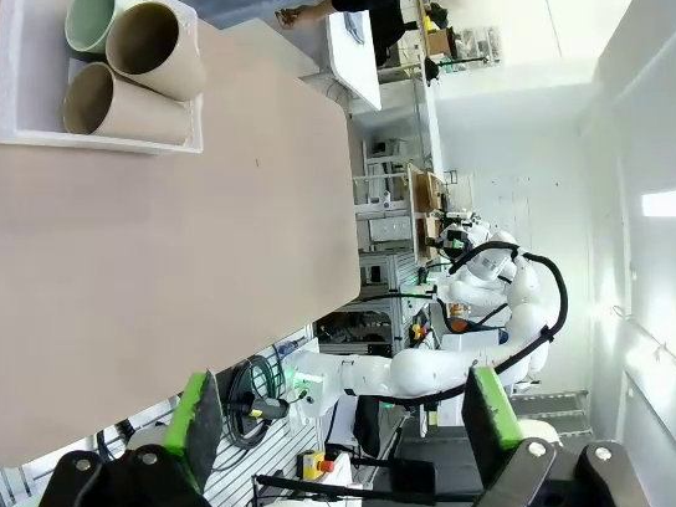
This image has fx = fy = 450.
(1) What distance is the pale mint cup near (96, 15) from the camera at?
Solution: About 42.3 cm.
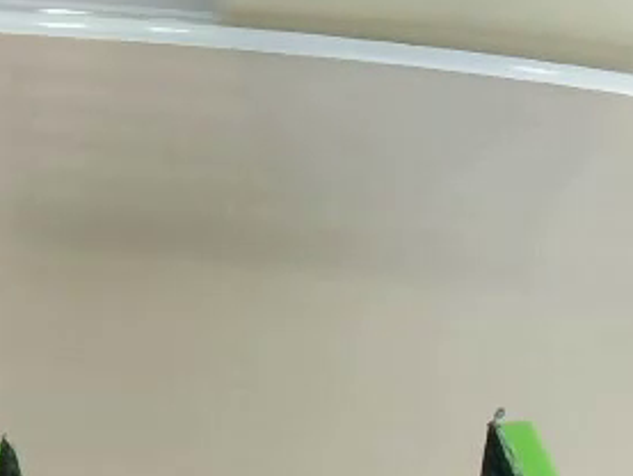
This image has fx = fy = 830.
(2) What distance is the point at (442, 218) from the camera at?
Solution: About 34.2 cm.
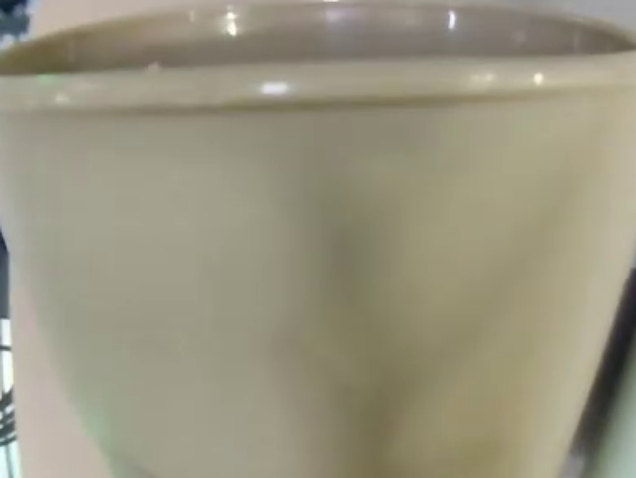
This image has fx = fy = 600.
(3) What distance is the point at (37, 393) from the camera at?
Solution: About 29.4 cm.
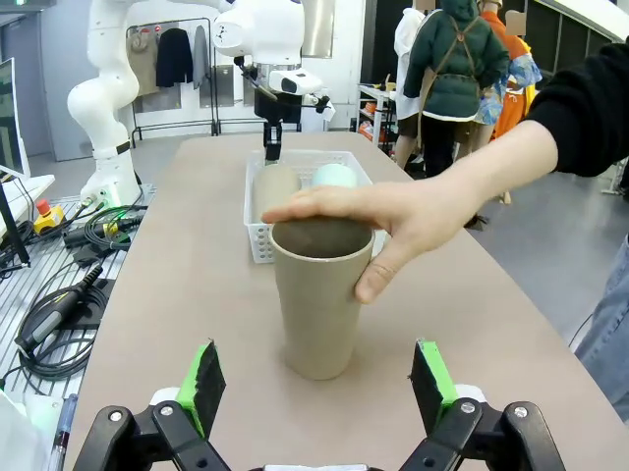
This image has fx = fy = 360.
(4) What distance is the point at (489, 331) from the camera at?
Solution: About 41.5 cm.
